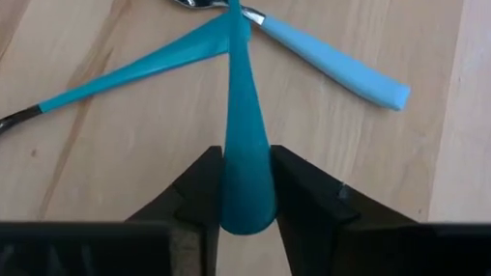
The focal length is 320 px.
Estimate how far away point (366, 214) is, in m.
0.061
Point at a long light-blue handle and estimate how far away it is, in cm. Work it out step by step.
Location: (372, 86)
Endpoints: (262, 27), (405, 102)
Apparent size = sqrt((405 - 262)^2 + (102 - 27)^2) = 161 px
Actual size: about 8.6 cm
Depth = focal length * actual size / apparent size = 320 * 8.6 / 161 = 17.1 cm
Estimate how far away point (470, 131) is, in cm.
17.9
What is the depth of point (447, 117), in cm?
17.8
